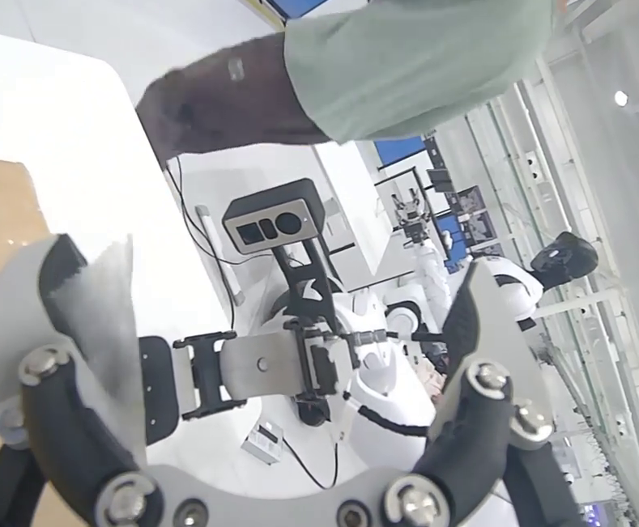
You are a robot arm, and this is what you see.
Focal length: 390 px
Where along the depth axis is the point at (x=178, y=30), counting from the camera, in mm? Maybe 2142 millimeters.
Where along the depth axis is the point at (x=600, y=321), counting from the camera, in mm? Maybe 5703 millimeters.
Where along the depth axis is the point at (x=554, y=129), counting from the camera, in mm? Maybe 5435 millimeters.
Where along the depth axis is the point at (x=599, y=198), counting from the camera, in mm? Maybe 5380 millimeters.
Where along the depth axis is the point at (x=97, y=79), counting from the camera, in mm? Maybe 492 millimeters.
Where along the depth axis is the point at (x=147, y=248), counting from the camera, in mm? Maybe 497 millimeters.
